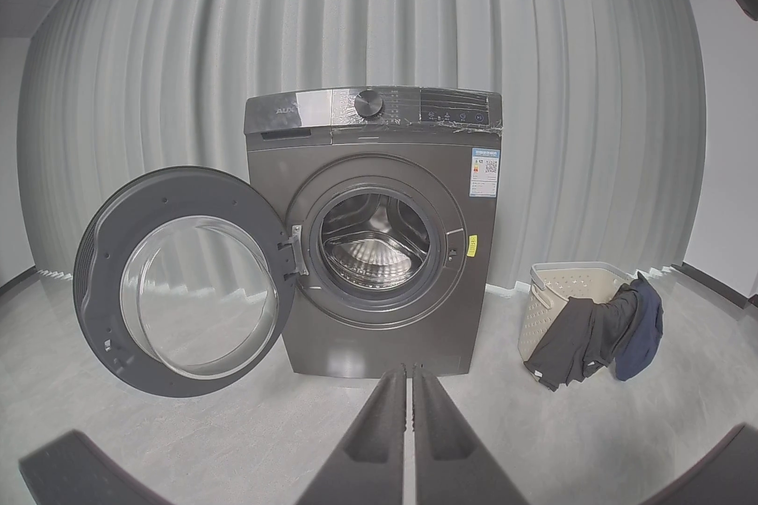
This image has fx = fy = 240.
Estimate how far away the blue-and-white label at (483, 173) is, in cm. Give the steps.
Real span ≈ 11.1 cm
Opposite edges: (482, 196), (486, 148)
Span in pixels = √((486 − 482)² + (196 − 148)²) = 48 px
Depth = focal length × real span ÷ span in pixels = 240 × 11.1 ÷ 48 = 55.5 cm
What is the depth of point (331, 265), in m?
0.676
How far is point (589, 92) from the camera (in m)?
0.939
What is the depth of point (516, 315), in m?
1.075
